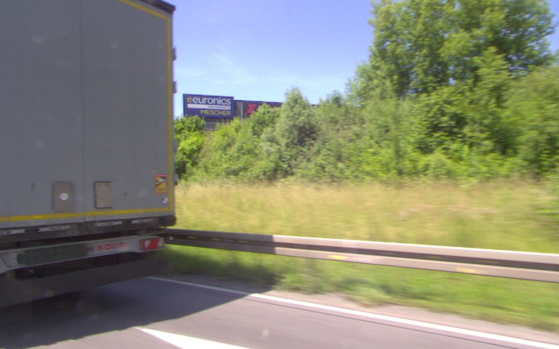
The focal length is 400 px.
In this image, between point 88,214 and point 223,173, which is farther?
point 223,173

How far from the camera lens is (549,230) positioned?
7006 mm

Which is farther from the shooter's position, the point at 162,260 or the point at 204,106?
the point at 204,106

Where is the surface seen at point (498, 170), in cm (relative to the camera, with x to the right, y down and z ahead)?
(945, -20, 1651)

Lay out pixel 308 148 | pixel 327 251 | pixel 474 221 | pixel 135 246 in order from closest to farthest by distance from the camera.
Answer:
pixel 135 246 → pixel 327 251 → pixel 474 221 → pixel 308 148

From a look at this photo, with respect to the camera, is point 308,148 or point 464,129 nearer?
point 464,129

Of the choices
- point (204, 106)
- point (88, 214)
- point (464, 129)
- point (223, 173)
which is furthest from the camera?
point (204, 106)

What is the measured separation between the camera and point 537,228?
252 inches

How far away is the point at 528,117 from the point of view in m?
15.9

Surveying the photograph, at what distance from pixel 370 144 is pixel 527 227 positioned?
15.6 meters

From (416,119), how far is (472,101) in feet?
9.70

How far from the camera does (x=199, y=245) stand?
7.60 m

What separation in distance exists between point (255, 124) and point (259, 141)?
269 centimetres

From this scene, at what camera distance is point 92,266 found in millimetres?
5538

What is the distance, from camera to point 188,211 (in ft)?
18.1

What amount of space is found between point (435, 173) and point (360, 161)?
597 centimetres

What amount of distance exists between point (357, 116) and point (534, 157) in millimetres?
14347

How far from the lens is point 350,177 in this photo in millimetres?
22422

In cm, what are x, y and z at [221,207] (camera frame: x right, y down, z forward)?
(-169, 93, 1220)

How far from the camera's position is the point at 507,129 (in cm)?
1733

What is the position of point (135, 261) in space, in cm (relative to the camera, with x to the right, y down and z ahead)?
(-174, 102, 509)

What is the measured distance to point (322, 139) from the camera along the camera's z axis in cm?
2639

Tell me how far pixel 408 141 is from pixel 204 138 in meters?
26.1
